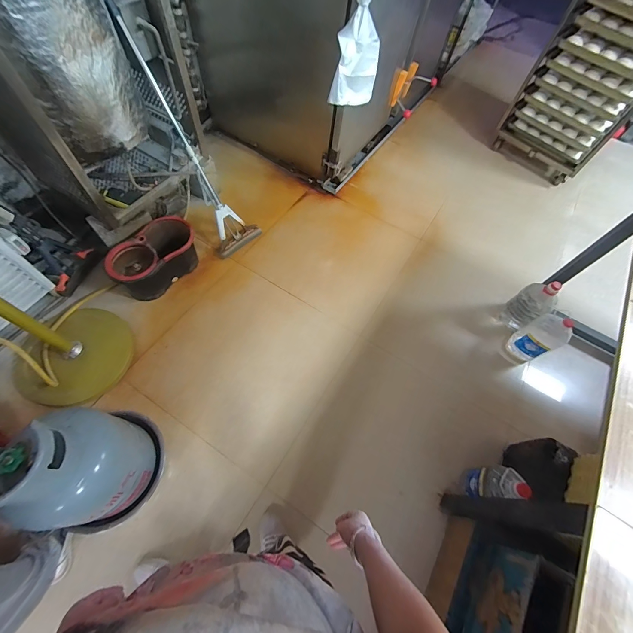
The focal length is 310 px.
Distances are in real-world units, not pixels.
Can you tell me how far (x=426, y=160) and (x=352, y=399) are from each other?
206.2 centimetres

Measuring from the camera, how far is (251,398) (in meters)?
1.42

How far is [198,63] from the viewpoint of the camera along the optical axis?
193.2 centimetres

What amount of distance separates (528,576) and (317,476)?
70.4cm

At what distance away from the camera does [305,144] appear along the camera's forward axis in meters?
1.95

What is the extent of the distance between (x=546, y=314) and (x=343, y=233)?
1.17 m

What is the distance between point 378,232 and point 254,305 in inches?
36.88

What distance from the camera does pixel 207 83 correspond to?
202.9 centimetres

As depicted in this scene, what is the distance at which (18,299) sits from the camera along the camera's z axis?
1416mm

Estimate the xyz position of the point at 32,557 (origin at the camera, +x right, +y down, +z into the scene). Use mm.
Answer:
(-870, 738, 943)

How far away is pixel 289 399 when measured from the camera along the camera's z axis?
55.73 inches

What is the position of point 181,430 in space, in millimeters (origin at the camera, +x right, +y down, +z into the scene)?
(-589, 497, 1348)

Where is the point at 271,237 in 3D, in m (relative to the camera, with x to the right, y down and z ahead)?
(-0.276, -0.481, 1.878)

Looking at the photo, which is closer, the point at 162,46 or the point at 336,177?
the point at 162,46

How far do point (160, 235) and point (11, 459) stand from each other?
1.11 meters

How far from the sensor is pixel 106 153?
1.28 m

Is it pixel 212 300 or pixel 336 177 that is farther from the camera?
pixel 336 177

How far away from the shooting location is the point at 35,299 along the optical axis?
1468mm

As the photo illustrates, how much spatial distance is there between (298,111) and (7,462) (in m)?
2.04

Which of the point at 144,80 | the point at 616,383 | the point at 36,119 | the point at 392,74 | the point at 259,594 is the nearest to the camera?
the point at 259,594

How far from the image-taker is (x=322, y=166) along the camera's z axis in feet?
6.43

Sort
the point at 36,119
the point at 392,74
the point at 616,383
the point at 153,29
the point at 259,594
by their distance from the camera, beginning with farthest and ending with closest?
the point at 392,74 → the point at 153,29 → the point at 36,119 → the point at 616,383 → the point at 259,594

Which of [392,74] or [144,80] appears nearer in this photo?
[144,80]
